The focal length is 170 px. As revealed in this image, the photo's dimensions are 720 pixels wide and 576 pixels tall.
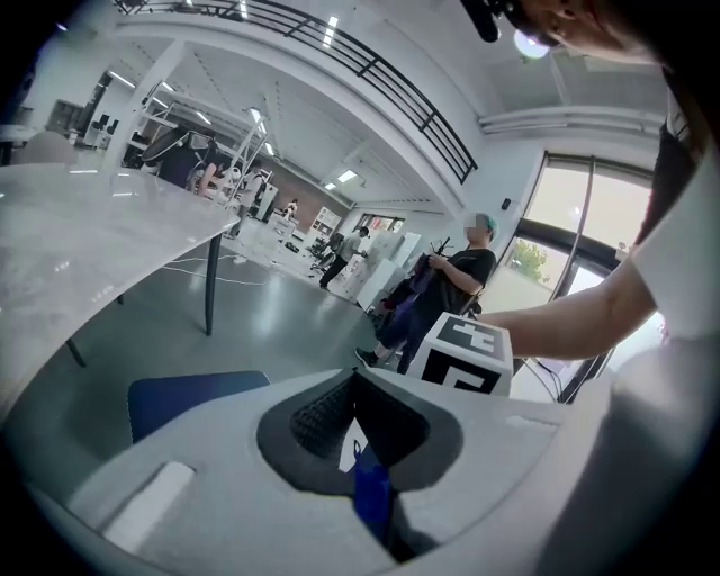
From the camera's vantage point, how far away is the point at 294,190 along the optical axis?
16.838 feet

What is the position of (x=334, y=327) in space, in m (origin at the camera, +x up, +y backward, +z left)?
(-0.495, -1.957, 0.275)

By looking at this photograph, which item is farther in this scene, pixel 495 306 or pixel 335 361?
pixel 495 306

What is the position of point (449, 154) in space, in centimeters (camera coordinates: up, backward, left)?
(242.3, -242.1, -168.2)

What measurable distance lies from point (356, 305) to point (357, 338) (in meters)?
1.333

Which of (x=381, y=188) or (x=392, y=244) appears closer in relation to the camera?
(x=392, y=244)

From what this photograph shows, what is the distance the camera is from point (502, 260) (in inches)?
83.30

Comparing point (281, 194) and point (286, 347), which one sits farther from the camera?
point (281, 194)

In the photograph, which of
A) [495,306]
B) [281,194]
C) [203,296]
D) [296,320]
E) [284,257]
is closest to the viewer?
[203,296]

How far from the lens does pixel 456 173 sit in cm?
263.3

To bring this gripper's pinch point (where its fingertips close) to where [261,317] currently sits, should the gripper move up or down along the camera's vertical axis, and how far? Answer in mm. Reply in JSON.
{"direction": "down", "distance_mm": 212}

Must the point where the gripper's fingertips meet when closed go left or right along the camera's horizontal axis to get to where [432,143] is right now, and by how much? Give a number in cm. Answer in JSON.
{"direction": "right", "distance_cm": 127.0}

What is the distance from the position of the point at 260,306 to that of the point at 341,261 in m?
2.174

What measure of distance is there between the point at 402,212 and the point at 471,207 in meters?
2.176

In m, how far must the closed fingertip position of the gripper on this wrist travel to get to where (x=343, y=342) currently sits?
1.754

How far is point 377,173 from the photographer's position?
3.562m

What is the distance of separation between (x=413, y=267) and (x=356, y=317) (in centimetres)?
118.9

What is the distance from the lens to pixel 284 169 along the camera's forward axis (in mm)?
4860

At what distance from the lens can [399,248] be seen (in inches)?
128.57

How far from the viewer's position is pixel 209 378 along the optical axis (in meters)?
0.323

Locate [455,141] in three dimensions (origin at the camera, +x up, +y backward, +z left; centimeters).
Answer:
(271.4, -231.8, -181.3)

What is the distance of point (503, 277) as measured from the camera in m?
2.093

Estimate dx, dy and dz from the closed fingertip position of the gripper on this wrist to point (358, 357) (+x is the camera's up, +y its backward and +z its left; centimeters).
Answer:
(-67.9, -155.2, 0.4)

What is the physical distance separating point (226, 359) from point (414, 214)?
4334 mm

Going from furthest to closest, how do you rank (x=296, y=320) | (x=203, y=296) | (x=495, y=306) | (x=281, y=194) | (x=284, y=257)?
(x=281, y=194), (x=284, y=257), (x=495, y=306), (x=296, y=320), (x=203, y=296)

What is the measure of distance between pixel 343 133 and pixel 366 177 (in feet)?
5.207

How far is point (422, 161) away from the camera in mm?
2157
